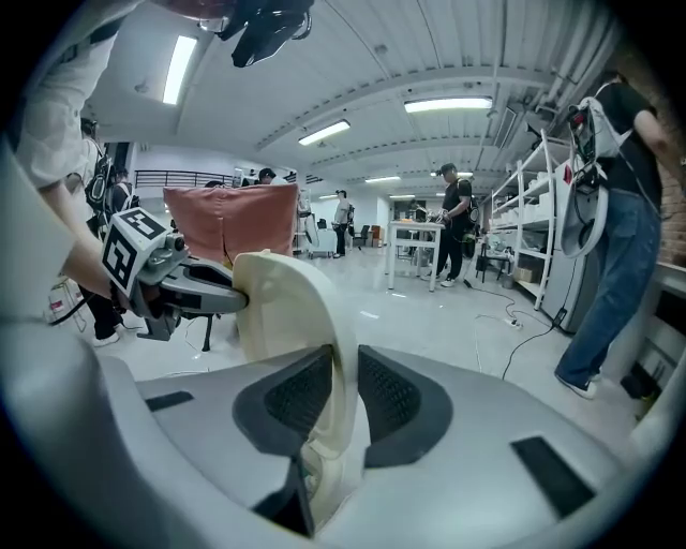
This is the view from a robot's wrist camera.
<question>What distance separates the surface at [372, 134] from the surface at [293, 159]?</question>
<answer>2.43 meters</answer>
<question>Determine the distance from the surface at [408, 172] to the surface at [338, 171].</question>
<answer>2.29 meters</answer>
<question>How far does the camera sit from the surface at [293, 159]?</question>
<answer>4.10 meters</answer>
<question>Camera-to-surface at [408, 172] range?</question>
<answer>4.53 meters</answer>
